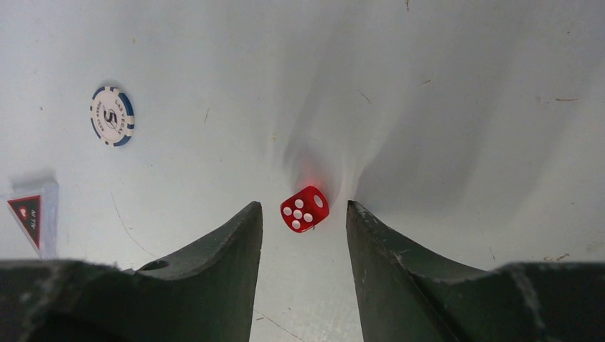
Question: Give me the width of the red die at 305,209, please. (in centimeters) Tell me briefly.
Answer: 2.5 cm, roughly.

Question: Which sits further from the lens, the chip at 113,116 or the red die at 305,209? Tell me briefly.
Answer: The chip is more distant.

